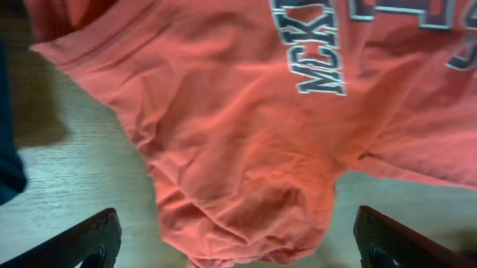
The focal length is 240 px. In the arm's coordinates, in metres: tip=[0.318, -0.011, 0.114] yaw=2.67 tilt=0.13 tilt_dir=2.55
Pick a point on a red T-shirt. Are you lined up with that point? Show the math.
Red T-shirt: at (270, 94)
Going straight down, the gripper lands at: (219, 111)
Offset right in the image ≈ 0.043 m
Offset up in the image ≈ 0.012 m
Image right, in the arm's axes = (cos(yaw), sin(yaw)) = (cos(2.67), sin(2.67)) = (-0.891, 0.454)
Image up, in the arm's axes = (-sin(yaw), cos(yaw)) = (-0.454, -0.891)
Move = offset right * image right + offset up * image up = 0.043 * (-0.891, 0.454) + 0.012 * (-0.454, -0.891) = (-0.044, 0.009) m
Target = tip + move = (0.318, -0.011) + (-0.044, 0.009) = (0.274, -0.002) m
Length of the move = sqrt((-0.044)^2 + 0.009^2) = 0.045 m
Lined up (within 0.02 m)? 0.045 >= 0.02, so no
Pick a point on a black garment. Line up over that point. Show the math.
Black garment: at (12, 175)
Going straight down, the gripper lands at: (219, 111)
Offset right in the image ≈ -0.149 m
Offset up in the image ≈ -0.031 m
Image right, in the arm's axes = (cos(yaw), sin(yaw)) = (cos(2.67), sin(2.67)) = (-0.891, 0.454)
Image up, in the arm's axes = (-sin(yaw), cos(yaw)) = (-0.454, -0.891)
Move = offset right * image right + offset up * image up = -0.149 * (-0.891, 0.454) + (-0.031) * (-0.454, -0.891) = (0.147, -0.040) m
Target = tip + move = (0.318, -0.011) + (0.147, -0.040) = (0.465, -0.051) m
Length of the move = sqrt(0.147^2 + (-0.040)^2) = 0.152 m
Lined up to begin with (within 0.02 m)? 0.152 >= 0.02, so no
